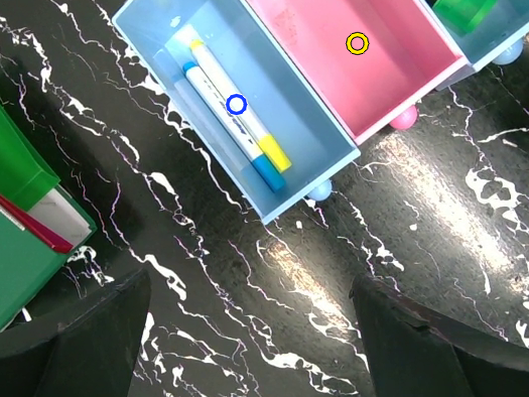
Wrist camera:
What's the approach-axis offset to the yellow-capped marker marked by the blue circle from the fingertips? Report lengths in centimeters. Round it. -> Measured along the approach axis, the fingertips are short of the yellow-capped marker marked by the blue circle by 19 centimetres.
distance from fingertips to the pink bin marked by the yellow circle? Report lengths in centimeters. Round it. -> Distance from the claw tips to the pink bin marked by the yellow circle is estimated at 23 centimetres.
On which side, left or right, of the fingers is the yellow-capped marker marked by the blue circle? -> To center on the yellow-capped marker marked by the blue circle, the arm must translate left.
